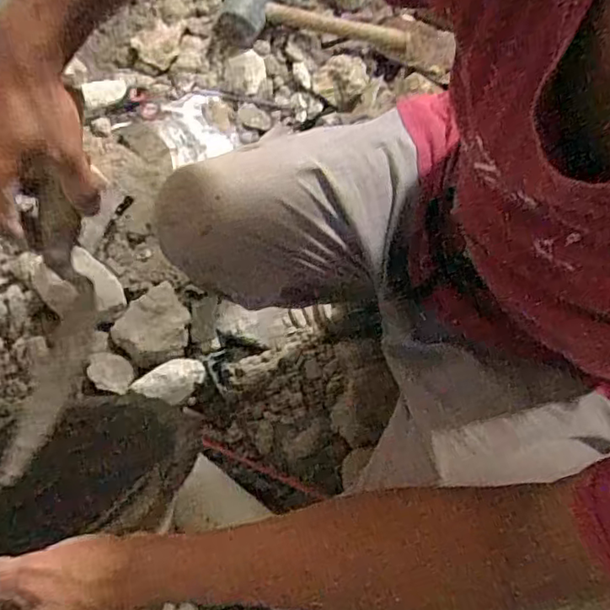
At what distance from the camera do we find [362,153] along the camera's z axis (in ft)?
1.76

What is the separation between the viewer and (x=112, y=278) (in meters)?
0.85

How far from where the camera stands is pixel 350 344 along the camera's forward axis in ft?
2.81

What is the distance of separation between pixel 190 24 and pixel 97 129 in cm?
26.1

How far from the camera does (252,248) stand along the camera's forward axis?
0.51 metres

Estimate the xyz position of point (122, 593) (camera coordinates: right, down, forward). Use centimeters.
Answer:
(-10.9, 17.2, 34.8)

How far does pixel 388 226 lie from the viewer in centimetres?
54.1

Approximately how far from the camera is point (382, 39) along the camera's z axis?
968mm

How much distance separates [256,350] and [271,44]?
0.52 meters

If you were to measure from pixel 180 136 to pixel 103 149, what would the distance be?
4.58 inches

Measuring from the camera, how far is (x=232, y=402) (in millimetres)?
835

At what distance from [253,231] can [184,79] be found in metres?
0.56

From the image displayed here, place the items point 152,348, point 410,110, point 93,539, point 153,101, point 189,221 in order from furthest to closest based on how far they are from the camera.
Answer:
point 153,101
point 152,348
point 410,110
point 189,221
point 93,539

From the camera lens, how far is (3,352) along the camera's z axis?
84.3 cm

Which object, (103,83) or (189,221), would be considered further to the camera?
(103,83)

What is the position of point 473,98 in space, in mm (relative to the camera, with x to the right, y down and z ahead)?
(115, -140, 398)

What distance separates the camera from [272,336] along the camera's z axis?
849 mm

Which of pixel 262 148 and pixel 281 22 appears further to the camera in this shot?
pixel 281 22

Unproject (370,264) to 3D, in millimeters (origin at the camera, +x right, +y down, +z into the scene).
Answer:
(61, -38, 543)

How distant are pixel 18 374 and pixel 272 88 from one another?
595 millimetres

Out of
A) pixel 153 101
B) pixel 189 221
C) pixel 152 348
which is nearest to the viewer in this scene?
pixel 189 221

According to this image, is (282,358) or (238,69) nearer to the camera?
(282,358)

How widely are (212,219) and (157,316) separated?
1.145ft
